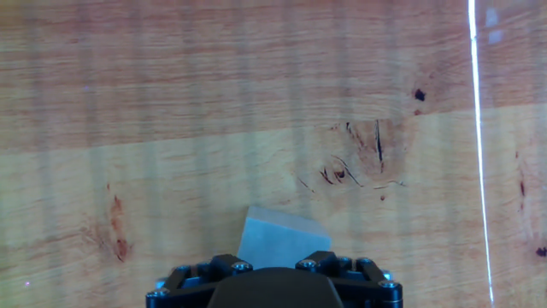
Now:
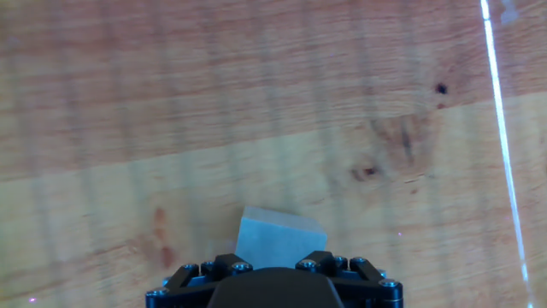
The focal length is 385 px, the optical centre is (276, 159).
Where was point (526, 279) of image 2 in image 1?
[491, 296]
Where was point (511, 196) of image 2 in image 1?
[482, 210]
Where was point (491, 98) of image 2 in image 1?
[469, 108]
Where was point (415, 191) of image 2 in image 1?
[384, 197]
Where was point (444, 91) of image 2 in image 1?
[422, 97]
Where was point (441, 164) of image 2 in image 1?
[413, 173]
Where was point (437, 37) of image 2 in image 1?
[418, 42]
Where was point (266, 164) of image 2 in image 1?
[234, 160]
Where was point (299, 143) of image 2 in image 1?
[270, 140]
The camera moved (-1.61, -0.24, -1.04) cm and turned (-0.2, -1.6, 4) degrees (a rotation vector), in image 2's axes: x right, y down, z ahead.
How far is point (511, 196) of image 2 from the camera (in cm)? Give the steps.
Match in image 1: (482, 210)
Lens distortion: small
Without the rotation = (482, 210) rotated by (0.2, 1.6, -4) degrees = (499, 194)
Disparity in x = 499 - 511 = -12 px
Pixels from centre = 499 - 276 = 223 px
Depth = (focal length · move right - pixels from centre · move ahead) / disparity = (385 · (-1.61) - 223 · (-1.04)) / (-12) = (-619.85 - (-231.92)) / (-12) = -387.93 / (-12) = 32.3 cm
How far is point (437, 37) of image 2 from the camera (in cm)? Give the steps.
Match in image 1: (418, 42)
Lens distortion: small
Without the rotation = (418, 42) rotated by (0.2, 1.6, -4) degrees = (422, 29)
Disparity in x = 422 - 437 = -15 px
Pixels from centre = 422 - 276 = 146 px
Depth = (focal length · move right - pixels from centre · move ahead) / disparity = (385 · (-1.61) - 146 · (-1.04)) / (-15) = (-619.85 - (-151.84)) / (-15) = -468.01 / (-15) = 31.2 cm
